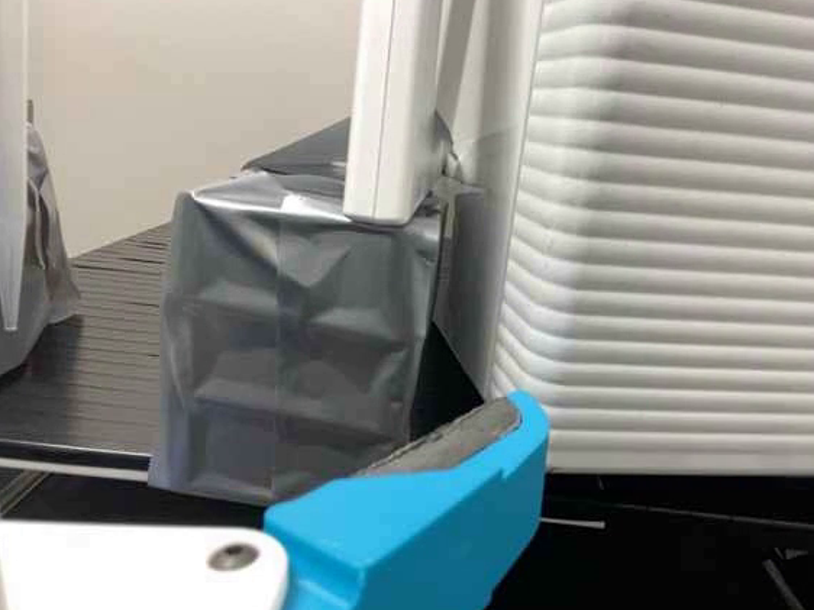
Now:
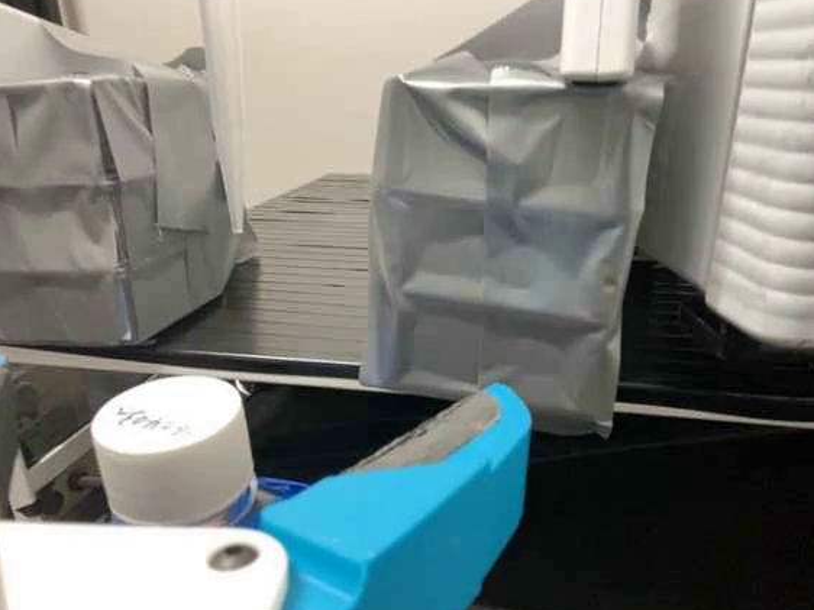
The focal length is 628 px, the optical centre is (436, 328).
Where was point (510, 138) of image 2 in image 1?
[300, 261]
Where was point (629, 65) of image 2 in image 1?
[404, 214]
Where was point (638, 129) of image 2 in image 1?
[417, 266]
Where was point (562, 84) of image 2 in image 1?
[349, 219]
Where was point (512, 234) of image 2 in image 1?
[303, 348]
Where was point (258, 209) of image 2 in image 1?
[99, 254]
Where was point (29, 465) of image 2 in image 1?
out of view
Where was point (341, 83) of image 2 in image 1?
[212, 121]
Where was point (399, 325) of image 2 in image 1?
[190, 428]
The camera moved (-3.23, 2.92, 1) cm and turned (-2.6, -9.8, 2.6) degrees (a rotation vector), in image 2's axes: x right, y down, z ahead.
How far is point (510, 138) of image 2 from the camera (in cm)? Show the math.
Same point in image 1: (300, 261)
Lens distortion: small
With the camera's turn undone = (300, 261) rotated by (2.6, 9.8, -2.6) degrees = (406, 238)
Parallax in x = 406 - 510 = -104 px
Pixels from centre = 406 - 436 = -30 px
Depth = (focal length × move right - pixels from centre × move ahead) / parallax = (628 × (-3.23) - (-30) × 1) / (-104) = (-2028.44 - (-30)) / (-104) = -1998.44 / (-104) = 19.2 cm
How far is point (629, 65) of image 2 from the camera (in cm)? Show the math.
Same point in image 1: (404, 214)
Lens distortion: small
With the camera's turn undone = (404, 214) rotated by (2.6, 9.8, -2.6) degrees = (506, 183)
Parallax in x = 506 - 629 = -123 px
Pixels from centre = 506 - 436 = 70 px
Depth = (focal length × move right - pixels from centre × move ahead) / parallax = (628 × (-3.23) - 70 × 1) / (-123) = (-2028.44 - 70) / (-123) = -2098.44 / (-123) = 17.1 cm
